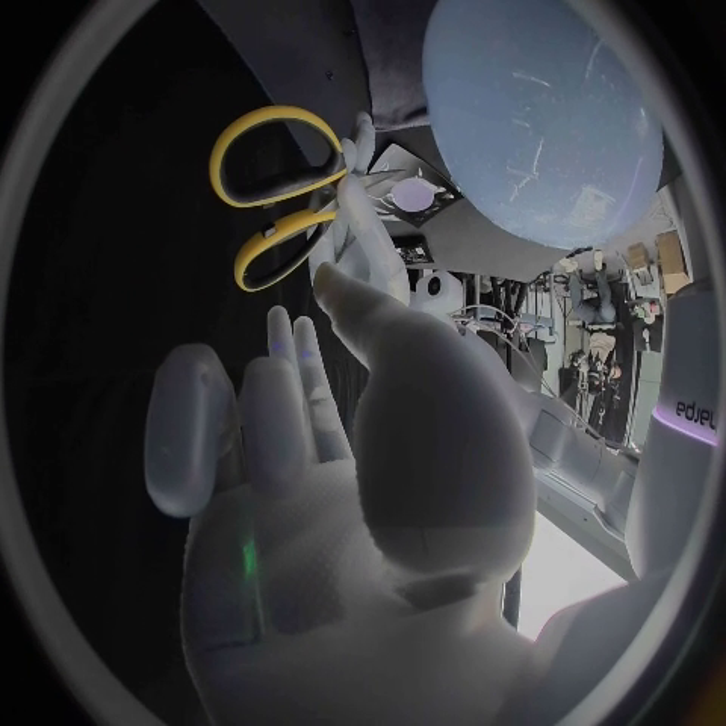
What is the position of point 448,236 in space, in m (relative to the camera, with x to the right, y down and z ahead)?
(0.245, -0.273, 0.482)

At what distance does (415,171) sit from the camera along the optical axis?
0.301 m

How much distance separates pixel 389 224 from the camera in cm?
48.6

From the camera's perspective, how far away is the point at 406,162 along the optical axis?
11.15 inches

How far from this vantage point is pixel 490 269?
1.883 ft

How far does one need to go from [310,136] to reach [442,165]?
0.222 m

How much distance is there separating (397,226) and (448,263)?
0.242m

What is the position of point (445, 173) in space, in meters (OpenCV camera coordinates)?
(0.158, -0.274, 0.288)

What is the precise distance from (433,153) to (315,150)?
0.192 m

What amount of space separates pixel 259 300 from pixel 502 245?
727mm

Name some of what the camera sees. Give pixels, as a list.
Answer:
- yellow handles [276,195]

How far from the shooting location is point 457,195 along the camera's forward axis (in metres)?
0.336

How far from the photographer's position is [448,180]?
30.4 centimetres

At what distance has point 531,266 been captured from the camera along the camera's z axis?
1.517ft

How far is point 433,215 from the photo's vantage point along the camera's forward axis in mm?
415
